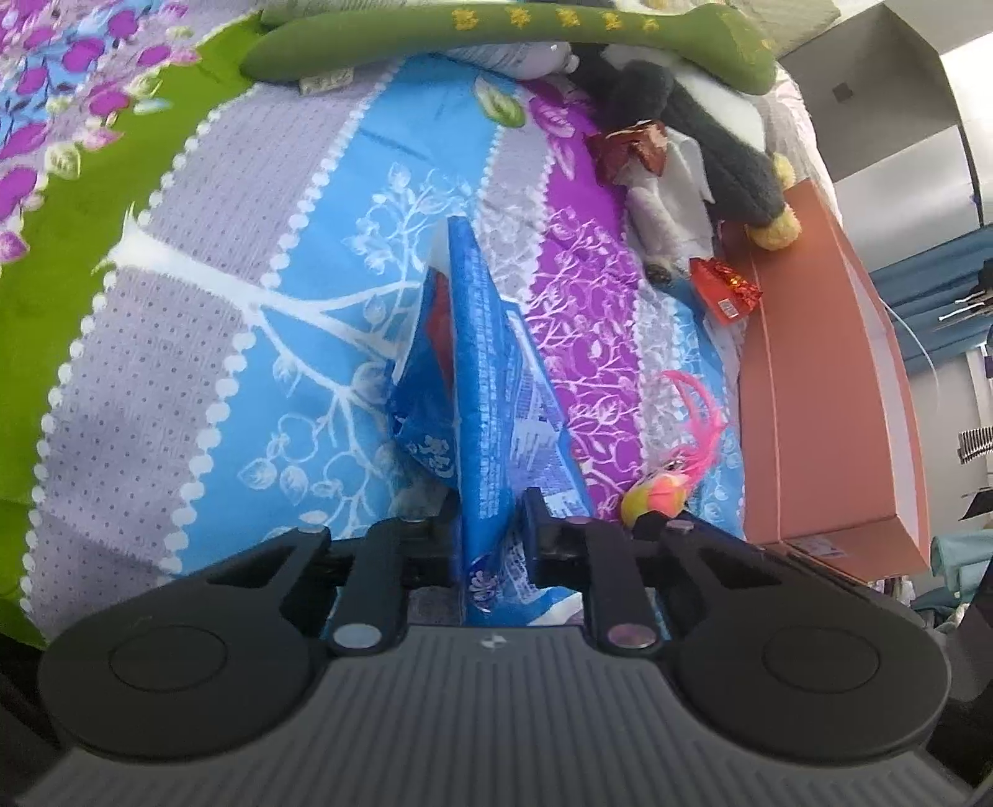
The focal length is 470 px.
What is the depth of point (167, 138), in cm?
13.7
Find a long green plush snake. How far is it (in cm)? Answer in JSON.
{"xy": [712, 35], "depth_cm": 27.1}
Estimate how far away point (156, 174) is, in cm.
13.3
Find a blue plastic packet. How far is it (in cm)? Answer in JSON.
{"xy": [473, 407], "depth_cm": 12.1}
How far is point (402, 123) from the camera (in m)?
0.221
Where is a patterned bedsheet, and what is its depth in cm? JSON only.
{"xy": [215, 247], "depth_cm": 14.8}
